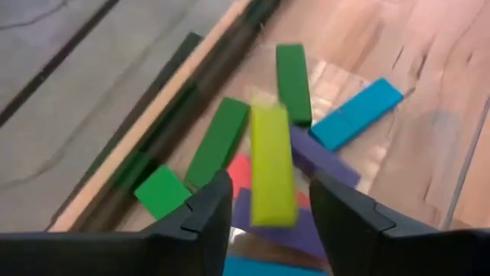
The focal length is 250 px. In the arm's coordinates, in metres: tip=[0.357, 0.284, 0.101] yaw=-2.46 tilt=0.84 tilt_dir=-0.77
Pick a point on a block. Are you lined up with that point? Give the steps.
Block: pixel (353, 117)
Going straight down, the gripper lands at: (273, 202)
Error right in the picture ≈ 0.063 m
Error up in the picture ≈ 0.068 m
Picture right, in the arm's axes = (cos(yaw), sin(yaw)) = (cos(-2.46), sin(-2.46)) = (-0.777, -0.630)
Picture up, in the arm's axes = (-sin(yaw), cos(yaw)) = (0.630, -0.777)
Move = error right × picture right + error up × picture up = 0.063 × (-0.777, -0.630) + 0.068 × (0.630, -0.777) = (-0.006, -0.093) m
New position = tip + move = (0.357, 0.284) + (-0.006, -0.093) = (0.351, 0.191) m
Distance to move = √((-0.006)² + (-0.093)²) = 0.093 m
Lined up (within 0.02 m)? 0.093 ≥ 0.02, so no
